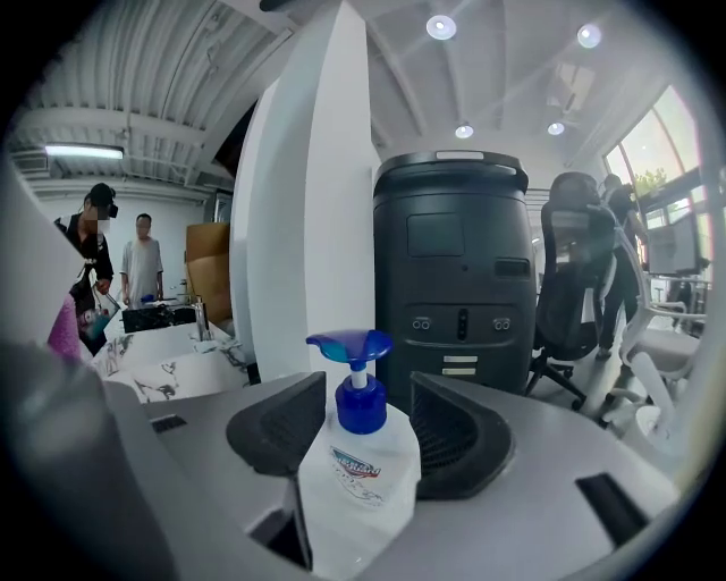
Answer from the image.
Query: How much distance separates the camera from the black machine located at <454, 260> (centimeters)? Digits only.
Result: 42.6
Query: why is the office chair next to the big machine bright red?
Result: it isn't red, that chair is black.
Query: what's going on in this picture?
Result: it's a fisheye view of a bright indoor space with a gripper in the foreground, a big dark machine, office chairs, a sink area and a few people in the background.
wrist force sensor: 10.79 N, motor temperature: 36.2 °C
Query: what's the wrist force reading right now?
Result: 10.79 N
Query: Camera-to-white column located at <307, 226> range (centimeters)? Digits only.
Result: 25.2
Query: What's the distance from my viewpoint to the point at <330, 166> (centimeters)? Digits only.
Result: 28.5
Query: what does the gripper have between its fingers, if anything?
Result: a white pump bottle with a blue top is between the fingers.
